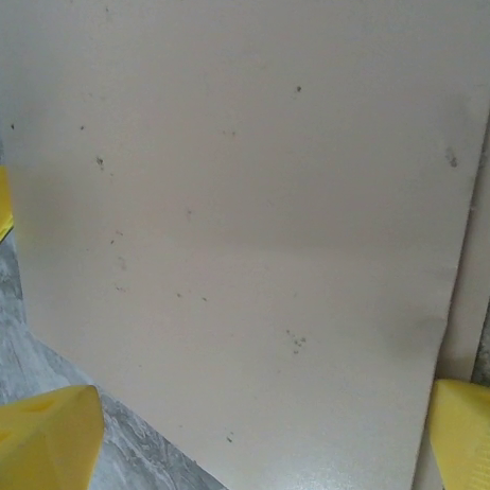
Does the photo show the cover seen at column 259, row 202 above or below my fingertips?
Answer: The cover seen at column 259, row 202 appears above the fingertips in the photo.
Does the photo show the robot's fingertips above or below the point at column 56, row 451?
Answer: The robot's fingertips appear above the point at column 56, row 451 in the photo.
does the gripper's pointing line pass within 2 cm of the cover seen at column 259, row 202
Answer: No.
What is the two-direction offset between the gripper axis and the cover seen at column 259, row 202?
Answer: It's 1 mm left and 34 mm up.
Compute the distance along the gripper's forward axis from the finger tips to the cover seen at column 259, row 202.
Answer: Looks like 39 mm.
